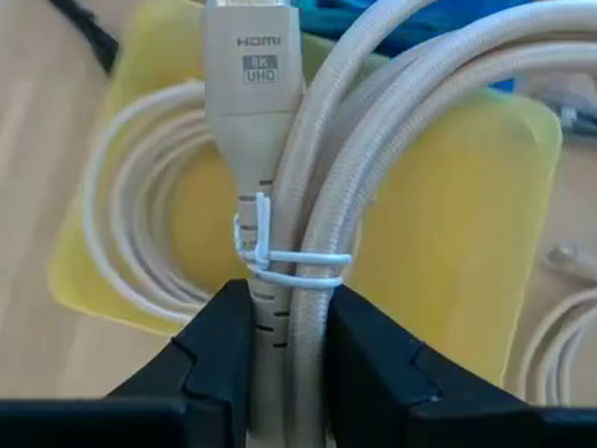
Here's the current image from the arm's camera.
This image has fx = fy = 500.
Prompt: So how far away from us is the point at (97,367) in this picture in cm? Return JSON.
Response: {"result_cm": 32}

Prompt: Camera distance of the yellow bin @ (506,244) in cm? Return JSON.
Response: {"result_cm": 36}

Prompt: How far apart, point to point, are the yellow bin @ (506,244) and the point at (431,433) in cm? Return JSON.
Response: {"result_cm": 33}

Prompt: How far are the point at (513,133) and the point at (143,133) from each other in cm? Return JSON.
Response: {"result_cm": 23}

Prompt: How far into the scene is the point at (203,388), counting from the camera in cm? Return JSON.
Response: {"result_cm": 6}

